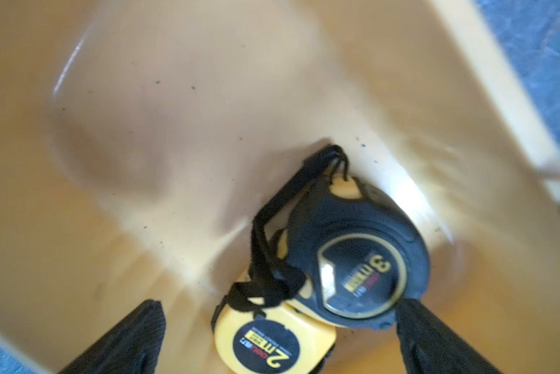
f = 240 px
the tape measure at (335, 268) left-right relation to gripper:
Right.
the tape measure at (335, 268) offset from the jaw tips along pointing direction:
1.1 cm.
